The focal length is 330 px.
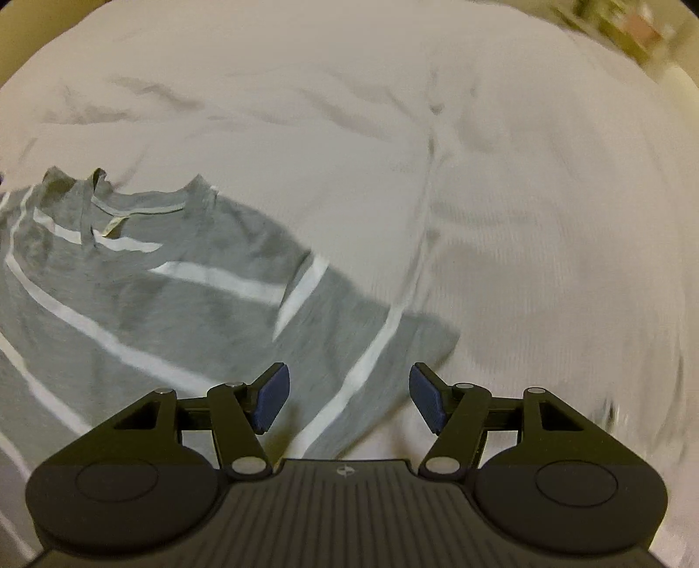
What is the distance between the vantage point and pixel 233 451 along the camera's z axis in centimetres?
6.2

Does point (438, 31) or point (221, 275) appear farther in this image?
point (438, 31)

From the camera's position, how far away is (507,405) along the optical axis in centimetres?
8.6

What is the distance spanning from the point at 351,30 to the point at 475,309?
1.550 feet

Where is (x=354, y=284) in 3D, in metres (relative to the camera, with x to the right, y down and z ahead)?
(0.001, -0.013, 0.238)

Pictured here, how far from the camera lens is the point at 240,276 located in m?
0.23

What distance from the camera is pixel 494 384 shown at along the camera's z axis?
0.20m

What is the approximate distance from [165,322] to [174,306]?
14 mm

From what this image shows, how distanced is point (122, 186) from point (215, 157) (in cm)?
10.3

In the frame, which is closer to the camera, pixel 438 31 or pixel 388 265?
pixel 388 265

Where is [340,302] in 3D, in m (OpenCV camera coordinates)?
(-0.009, 0.001, 0.232)

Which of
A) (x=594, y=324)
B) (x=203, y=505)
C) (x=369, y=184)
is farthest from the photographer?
(x=369, y=184)

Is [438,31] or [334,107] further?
[438,31]

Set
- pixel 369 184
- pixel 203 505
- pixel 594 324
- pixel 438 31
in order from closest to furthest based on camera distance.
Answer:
pixel 203 505 < pixel 594 324 < pixel 369 184 < pixel 438 31

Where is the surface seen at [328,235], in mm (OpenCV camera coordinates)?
(-19, -51, 250)

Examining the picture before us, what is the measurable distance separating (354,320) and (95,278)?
0.751 feet

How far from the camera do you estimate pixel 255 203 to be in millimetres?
253

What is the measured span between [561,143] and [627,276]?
5.78 inches

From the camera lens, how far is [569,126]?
0.830ft

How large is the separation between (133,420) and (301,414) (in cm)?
14.2

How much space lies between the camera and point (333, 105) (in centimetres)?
31.1

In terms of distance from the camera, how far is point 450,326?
0.22 metres

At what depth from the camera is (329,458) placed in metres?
0.20
